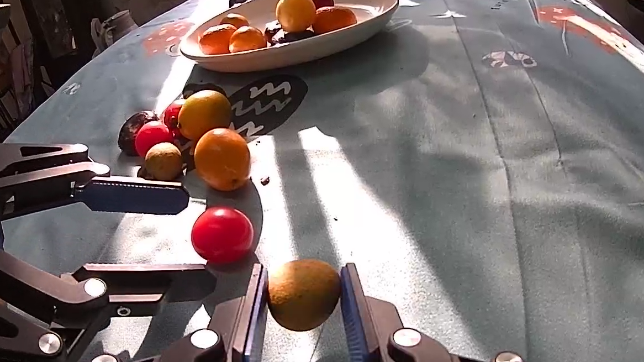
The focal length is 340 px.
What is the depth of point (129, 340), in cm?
14.1
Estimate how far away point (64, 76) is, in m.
1.521
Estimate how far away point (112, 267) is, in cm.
10.8
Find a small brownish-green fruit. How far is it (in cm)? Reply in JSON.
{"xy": [303, 293], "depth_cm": 10.7}
